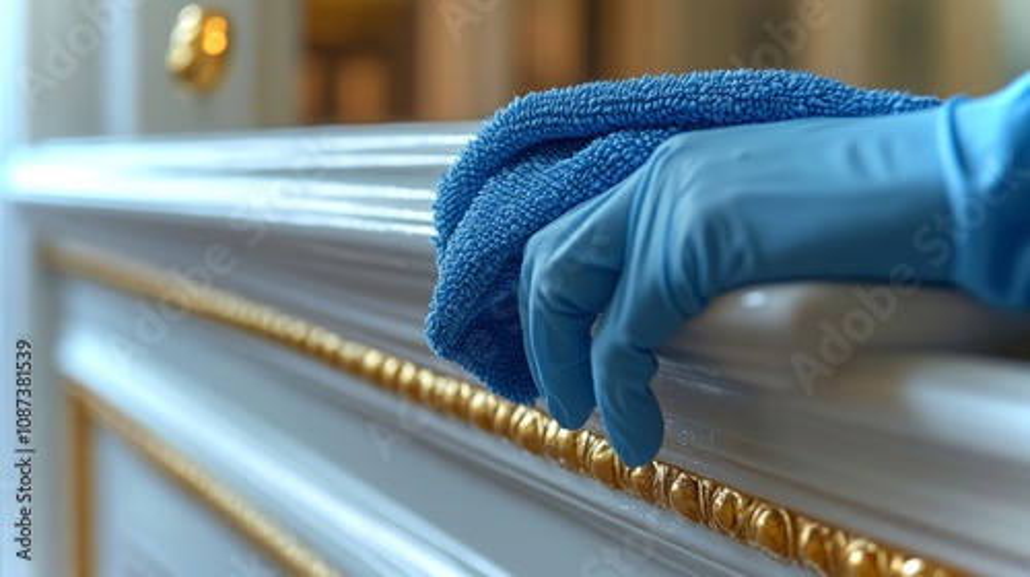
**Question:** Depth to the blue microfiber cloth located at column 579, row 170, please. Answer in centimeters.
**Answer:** 70.0

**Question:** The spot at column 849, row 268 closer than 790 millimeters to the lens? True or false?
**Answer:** True

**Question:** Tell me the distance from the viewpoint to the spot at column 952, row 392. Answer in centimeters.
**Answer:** 57.9

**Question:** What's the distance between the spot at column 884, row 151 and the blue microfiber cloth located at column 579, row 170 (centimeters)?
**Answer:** 12.6

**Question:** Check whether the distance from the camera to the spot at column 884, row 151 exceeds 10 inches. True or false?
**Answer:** True

